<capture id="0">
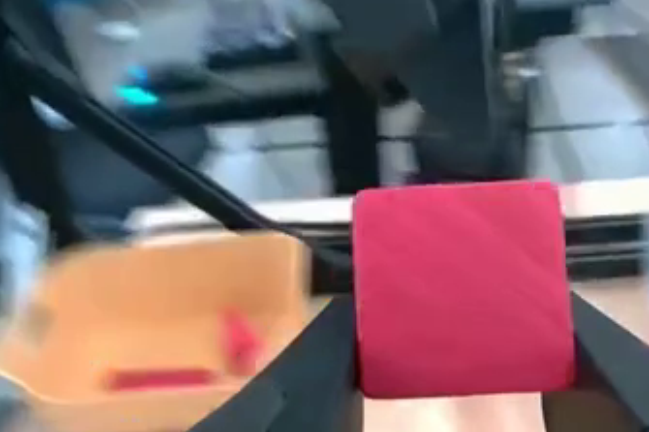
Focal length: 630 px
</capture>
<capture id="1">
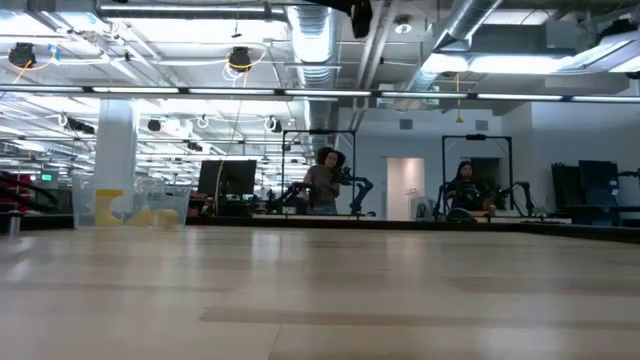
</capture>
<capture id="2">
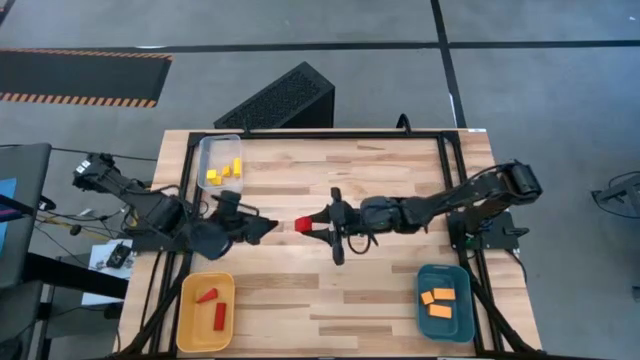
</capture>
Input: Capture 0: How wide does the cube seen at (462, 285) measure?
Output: In reality, the cube seen at (462, 285) is 2.9 cm wide.
